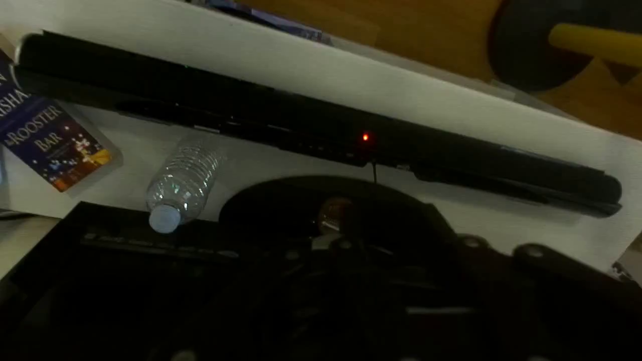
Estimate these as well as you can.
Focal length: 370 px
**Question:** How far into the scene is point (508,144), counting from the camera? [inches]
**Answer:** 22.7 inches

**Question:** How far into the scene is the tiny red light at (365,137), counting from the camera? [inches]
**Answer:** 18.7 inches

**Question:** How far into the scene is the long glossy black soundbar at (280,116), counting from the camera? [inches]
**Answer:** 17.9 inches

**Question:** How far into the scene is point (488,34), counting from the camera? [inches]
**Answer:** 41.7 inches

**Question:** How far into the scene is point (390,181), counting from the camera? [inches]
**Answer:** 23.4 inches

